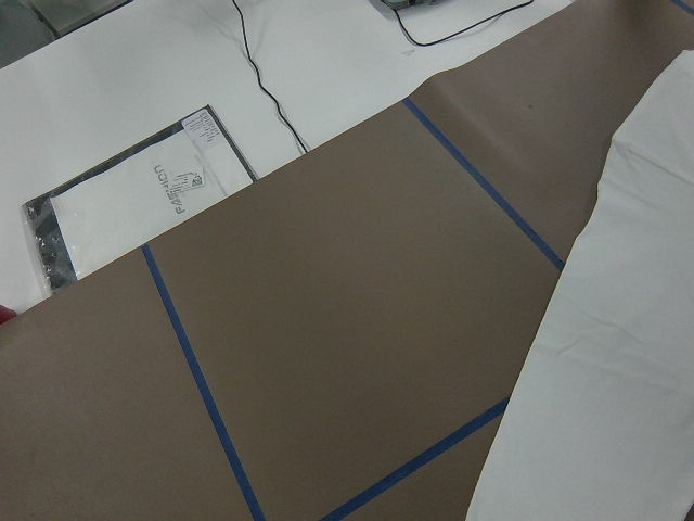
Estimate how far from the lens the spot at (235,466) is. It's about 20.0 inches away.
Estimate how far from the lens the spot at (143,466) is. It's about 20.6 inches away.
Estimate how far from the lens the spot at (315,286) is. It's about 23.2 inches away.
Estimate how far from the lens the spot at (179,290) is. It's about 24.1 inches away.
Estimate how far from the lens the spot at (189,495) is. It's about 19.8 inches away.
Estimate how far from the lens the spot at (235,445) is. It's about 20.4 inches away.
